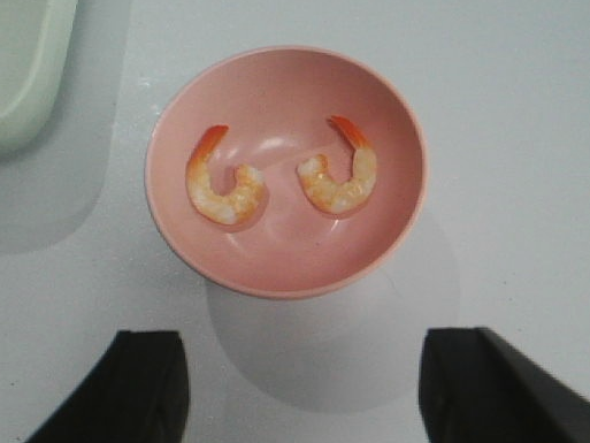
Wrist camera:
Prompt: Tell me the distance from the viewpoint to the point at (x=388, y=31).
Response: 14.8 inches or so.

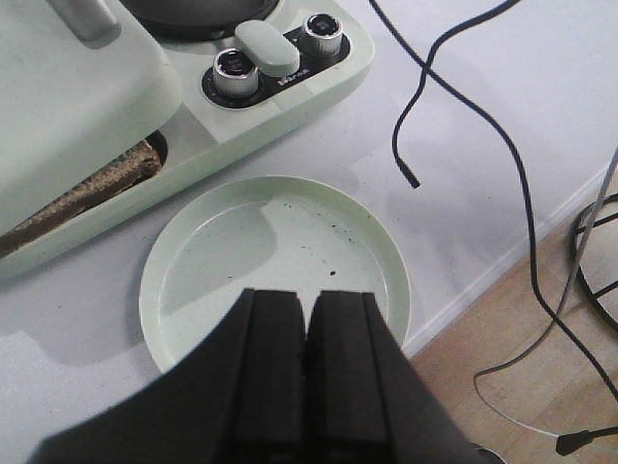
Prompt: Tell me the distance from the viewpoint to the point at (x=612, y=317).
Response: 50.3 inches or so.

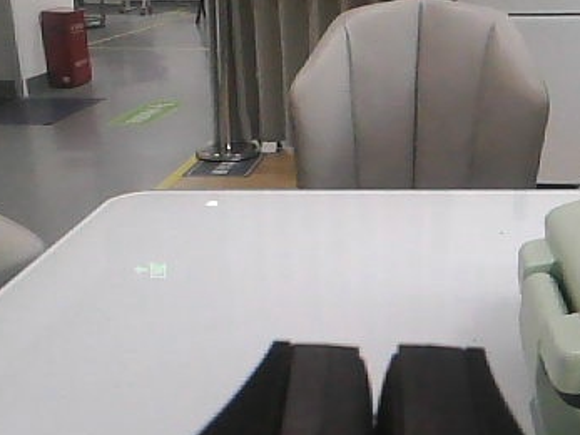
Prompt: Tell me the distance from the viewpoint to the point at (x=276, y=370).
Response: 4.2 inches or so.

